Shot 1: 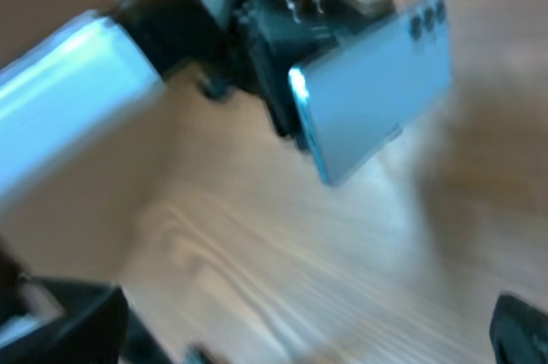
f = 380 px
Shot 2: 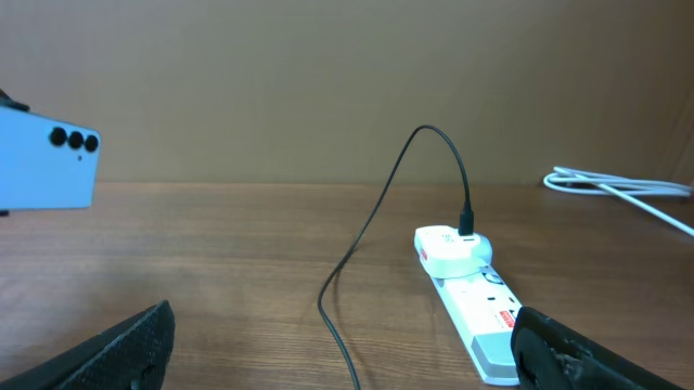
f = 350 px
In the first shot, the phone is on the right.
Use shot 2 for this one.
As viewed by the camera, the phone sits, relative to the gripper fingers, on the left.
